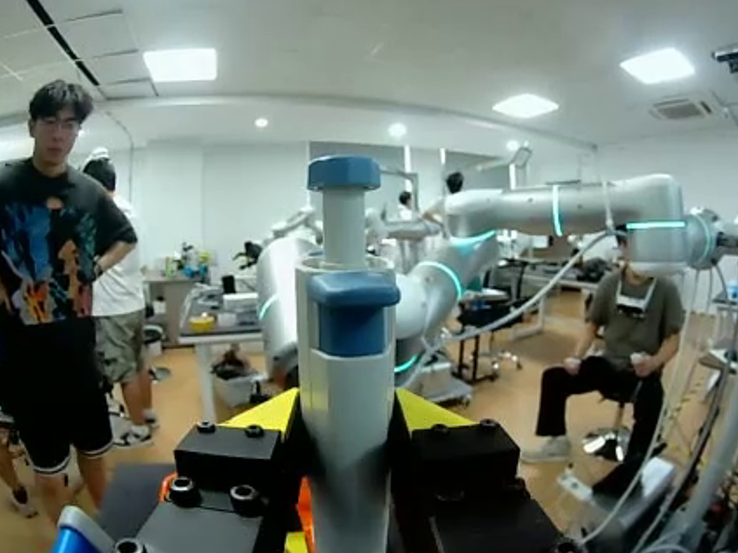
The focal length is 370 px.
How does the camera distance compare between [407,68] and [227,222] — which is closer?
[407,68]

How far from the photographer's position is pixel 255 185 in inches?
193.83

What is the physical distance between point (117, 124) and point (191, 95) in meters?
1.089

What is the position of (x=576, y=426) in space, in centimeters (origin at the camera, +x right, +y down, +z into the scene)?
(137.2, 99.9, 202.3)

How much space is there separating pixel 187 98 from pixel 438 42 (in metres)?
2.459

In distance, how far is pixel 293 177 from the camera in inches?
203.83

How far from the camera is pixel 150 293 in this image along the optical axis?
3.481 m

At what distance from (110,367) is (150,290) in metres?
2.081

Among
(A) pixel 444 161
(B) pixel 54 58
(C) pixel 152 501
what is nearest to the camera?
(C) pixel 152 501

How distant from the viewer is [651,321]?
1.385 metres

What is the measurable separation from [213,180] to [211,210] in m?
0.419

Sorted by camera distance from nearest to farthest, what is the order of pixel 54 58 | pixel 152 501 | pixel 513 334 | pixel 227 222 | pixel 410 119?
pixel 152 501 < pixel 54 58 < pixel 513 334 < pixel 410 119 < pixel 227 222

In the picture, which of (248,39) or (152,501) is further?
(248,39)

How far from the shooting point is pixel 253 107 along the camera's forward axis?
3.504m

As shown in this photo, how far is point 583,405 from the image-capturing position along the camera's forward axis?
229.4 cm

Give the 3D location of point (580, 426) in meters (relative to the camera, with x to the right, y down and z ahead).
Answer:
(1.395, 0.999, 2.012)

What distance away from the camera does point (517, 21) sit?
1990 mm

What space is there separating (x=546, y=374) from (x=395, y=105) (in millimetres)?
3435

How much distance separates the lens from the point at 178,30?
1.878 metres

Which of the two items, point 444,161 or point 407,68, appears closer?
point 407,68

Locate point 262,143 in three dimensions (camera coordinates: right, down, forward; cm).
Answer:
(-151.1, -189.3, 491.1)

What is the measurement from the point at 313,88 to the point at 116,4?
7.510 ft

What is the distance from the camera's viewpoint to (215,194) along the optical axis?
15.403 feet
